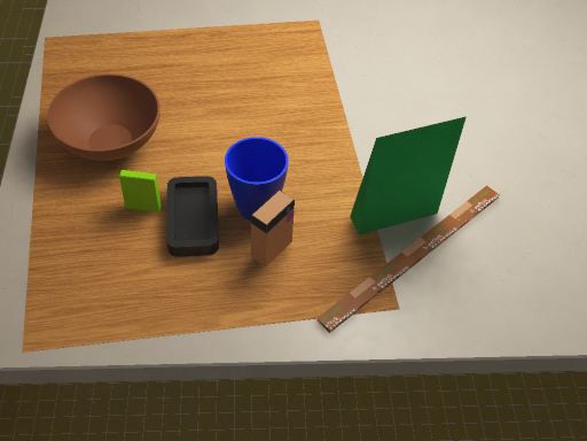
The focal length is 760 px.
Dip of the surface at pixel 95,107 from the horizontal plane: 44 deg
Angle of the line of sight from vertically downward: 38 deg
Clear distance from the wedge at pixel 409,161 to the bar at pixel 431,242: 11mm
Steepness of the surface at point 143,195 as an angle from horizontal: 90 deg
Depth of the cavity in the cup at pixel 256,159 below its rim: 70mm
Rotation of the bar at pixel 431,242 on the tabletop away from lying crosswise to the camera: 42 deg
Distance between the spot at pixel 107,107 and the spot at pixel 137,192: 146mm
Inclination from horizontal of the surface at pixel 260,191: 84 deg
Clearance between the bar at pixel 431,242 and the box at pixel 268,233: 77mm
